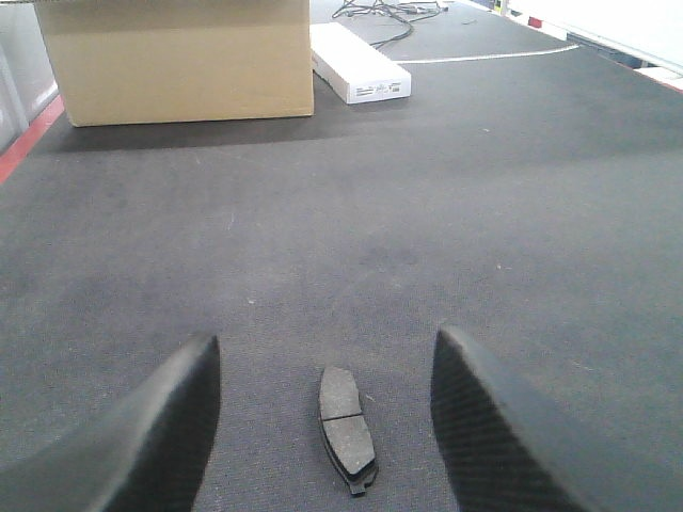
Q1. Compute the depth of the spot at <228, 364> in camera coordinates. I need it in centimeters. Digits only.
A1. 47.1

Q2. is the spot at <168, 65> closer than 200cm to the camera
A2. yes

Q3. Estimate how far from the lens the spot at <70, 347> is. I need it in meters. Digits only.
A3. 0.493

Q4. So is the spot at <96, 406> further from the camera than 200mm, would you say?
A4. yes

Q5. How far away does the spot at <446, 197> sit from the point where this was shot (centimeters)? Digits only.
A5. 72.5

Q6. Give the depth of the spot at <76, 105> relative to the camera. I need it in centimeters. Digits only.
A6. 95.2

